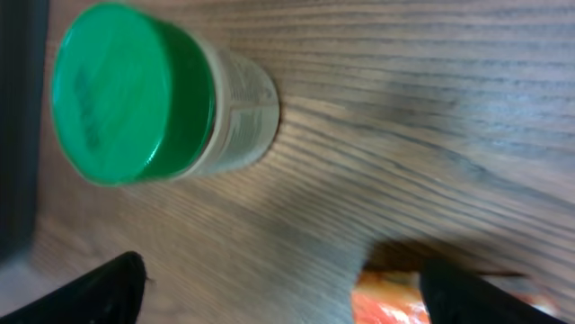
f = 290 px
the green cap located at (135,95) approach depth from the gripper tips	2.6 centimetres
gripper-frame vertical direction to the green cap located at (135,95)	Up
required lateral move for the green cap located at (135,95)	Left
